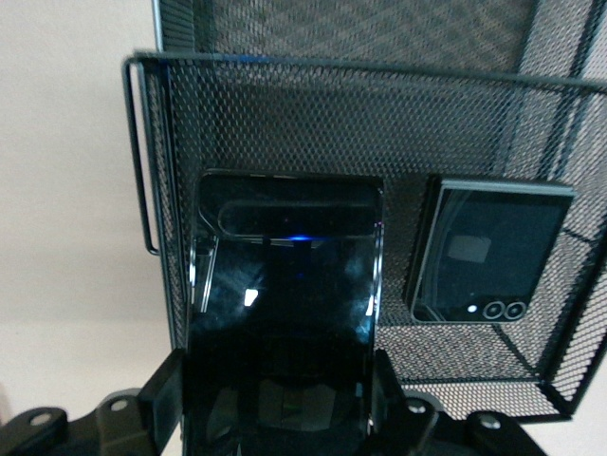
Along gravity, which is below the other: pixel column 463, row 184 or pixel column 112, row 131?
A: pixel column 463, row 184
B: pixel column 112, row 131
B
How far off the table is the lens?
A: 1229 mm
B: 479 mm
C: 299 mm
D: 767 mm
C
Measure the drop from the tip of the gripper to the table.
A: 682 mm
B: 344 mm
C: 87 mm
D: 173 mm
D
